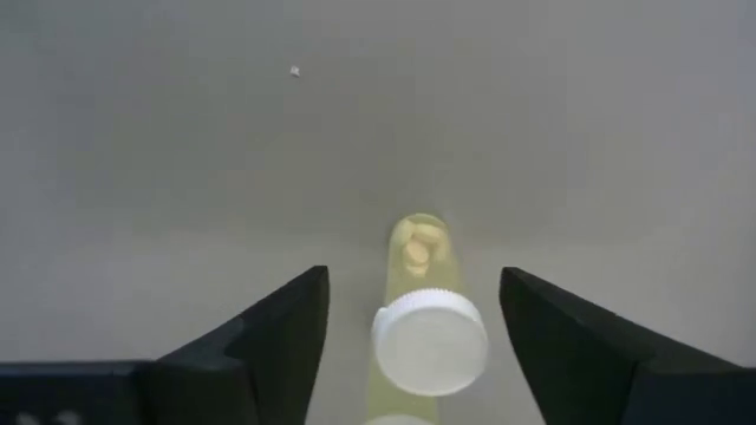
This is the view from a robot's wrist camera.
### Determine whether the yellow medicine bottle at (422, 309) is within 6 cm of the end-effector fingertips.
yes

